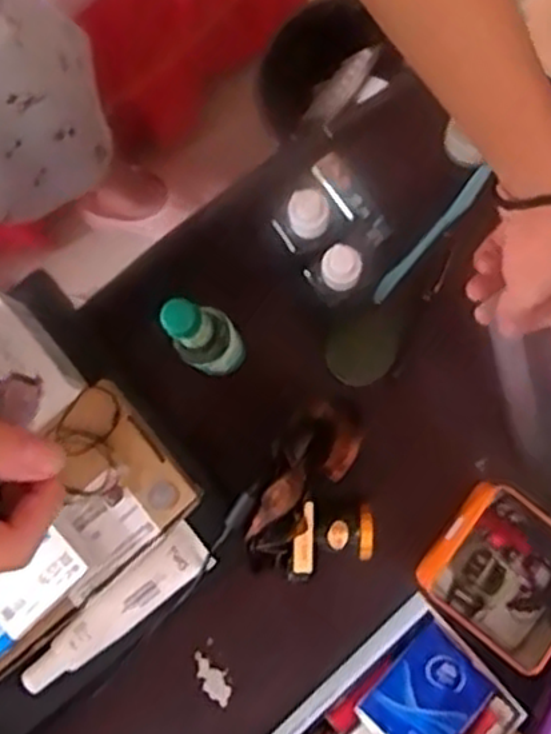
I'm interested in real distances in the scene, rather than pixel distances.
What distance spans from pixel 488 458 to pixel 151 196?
0.785 metres

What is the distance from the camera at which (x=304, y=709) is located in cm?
61.3

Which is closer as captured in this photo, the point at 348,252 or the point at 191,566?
the point at 348,252

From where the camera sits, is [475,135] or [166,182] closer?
[475,135]

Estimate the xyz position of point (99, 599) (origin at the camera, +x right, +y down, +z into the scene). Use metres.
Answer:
(-0.119, 0.156, 0.616)

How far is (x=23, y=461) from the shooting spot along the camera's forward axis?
0.337 meters

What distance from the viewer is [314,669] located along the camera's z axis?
636 millimetres

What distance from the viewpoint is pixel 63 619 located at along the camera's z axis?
615mm

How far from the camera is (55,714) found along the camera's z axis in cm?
65.8

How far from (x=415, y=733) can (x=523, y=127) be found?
381 millimetres

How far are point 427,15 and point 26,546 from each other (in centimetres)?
28.6

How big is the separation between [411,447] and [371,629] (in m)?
0.133

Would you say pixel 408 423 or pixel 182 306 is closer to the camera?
pixel 182 306

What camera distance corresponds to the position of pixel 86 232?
4.561 ft

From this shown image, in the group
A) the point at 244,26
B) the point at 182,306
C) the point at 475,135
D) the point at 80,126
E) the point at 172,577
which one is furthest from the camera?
the point at 244,26

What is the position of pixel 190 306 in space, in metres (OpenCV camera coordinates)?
(-0.048, -0.034, 0.490)

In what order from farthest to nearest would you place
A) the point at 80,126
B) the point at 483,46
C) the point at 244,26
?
the point at 244,26 → the point at 80,126 → the point at 483,46

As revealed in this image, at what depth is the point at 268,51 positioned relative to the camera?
1.262m

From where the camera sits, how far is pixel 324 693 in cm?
61.0

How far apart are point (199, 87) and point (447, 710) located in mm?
1049

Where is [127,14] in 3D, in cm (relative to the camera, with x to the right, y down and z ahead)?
(-19.0, -45.0, 108.2)

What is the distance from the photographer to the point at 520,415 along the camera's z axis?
655mm

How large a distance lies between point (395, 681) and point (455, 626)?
5.6 centimetres
